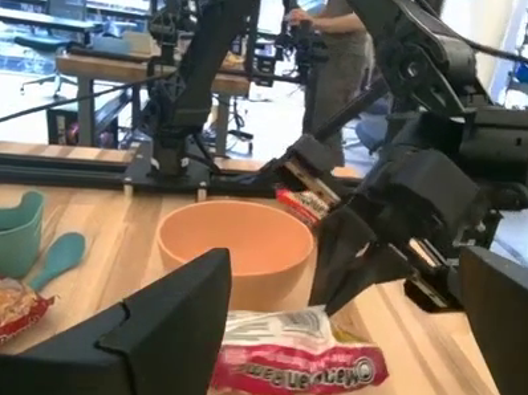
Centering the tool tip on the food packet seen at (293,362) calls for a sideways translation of two centimetres to the left.
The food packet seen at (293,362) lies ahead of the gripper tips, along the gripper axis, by nine centimetres.
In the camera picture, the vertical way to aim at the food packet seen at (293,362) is down.
